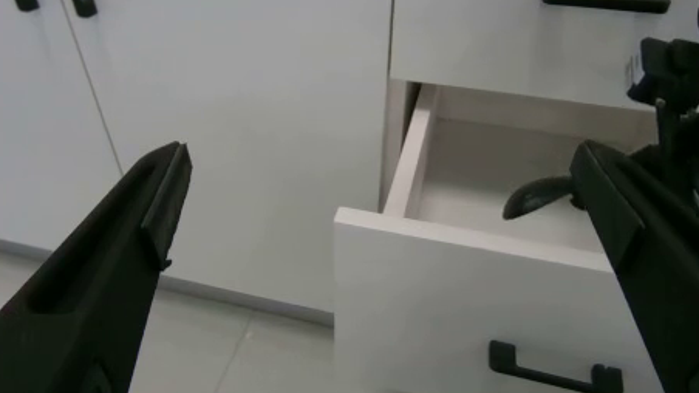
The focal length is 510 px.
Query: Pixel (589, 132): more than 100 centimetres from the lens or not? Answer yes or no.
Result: no
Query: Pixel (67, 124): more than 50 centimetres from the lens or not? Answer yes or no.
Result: yes
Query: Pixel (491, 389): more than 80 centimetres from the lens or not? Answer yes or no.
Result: no
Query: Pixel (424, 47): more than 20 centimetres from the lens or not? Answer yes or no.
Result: yes
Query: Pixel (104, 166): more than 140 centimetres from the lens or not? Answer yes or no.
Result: no
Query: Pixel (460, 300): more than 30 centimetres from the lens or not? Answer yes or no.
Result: yes
